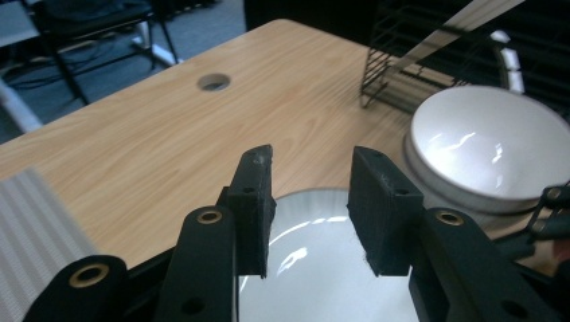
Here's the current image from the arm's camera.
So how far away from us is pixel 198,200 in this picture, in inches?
11.4
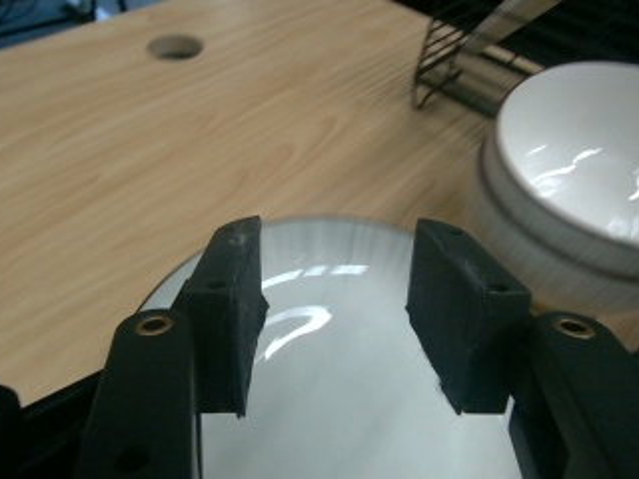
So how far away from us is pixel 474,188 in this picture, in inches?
8.7
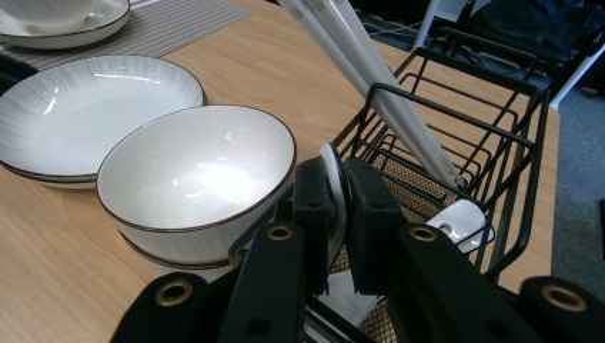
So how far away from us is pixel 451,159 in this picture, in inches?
13.3
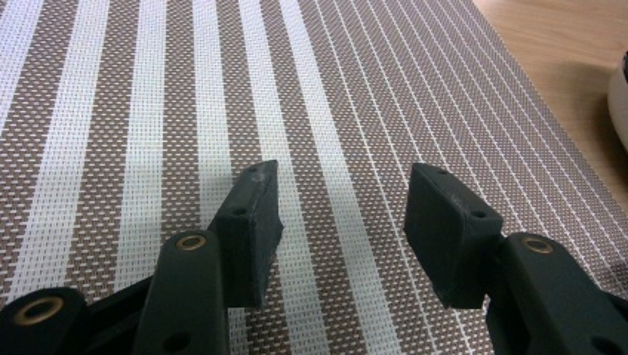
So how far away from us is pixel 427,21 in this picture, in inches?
8.5
